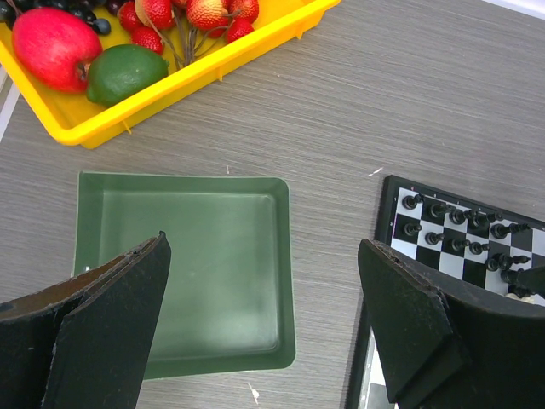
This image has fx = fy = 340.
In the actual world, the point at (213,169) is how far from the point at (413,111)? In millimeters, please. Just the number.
281
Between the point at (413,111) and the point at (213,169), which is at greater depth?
point at (413,111)
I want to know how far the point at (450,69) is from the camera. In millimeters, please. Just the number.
478
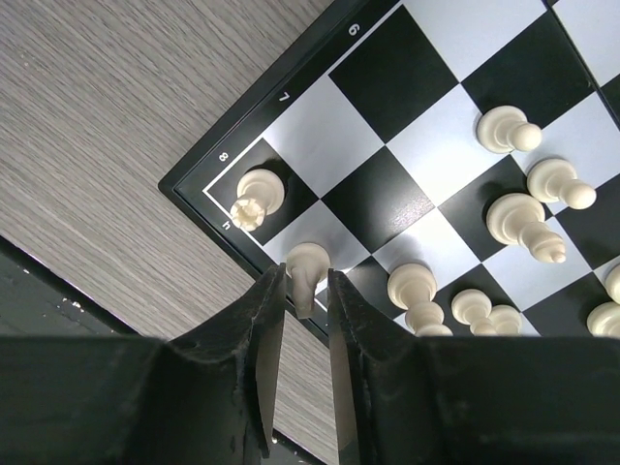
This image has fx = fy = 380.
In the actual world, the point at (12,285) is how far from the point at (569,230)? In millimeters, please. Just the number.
258
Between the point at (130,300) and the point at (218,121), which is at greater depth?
point at (130,300)
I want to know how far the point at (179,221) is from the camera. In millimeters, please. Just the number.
172
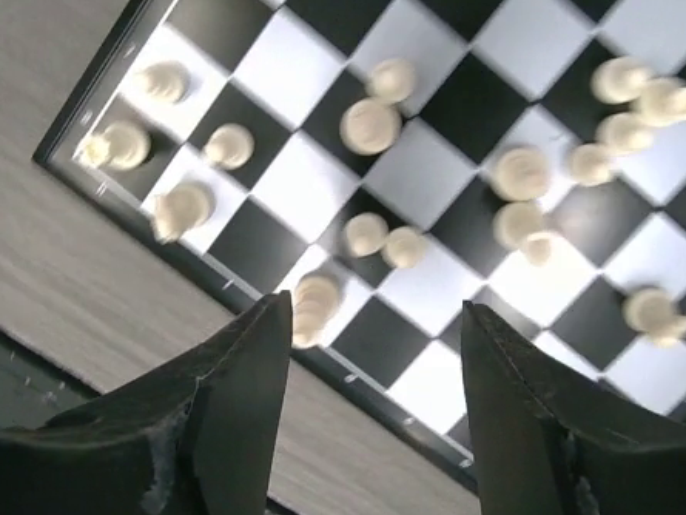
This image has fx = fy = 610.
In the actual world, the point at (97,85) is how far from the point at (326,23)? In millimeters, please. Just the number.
91
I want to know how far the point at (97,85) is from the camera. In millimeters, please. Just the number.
235
